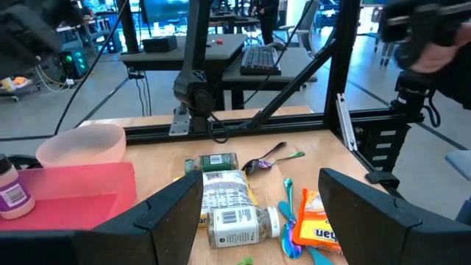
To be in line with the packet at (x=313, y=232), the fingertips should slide 9.8 cm to the right.
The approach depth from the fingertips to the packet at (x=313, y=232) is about 17.6 cm.
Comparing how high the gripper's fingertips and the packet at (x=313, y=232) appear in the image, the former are higher.
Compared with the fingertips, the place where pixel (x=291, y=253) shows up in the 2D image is lower.
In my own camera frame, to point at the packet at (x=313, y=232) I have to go down.
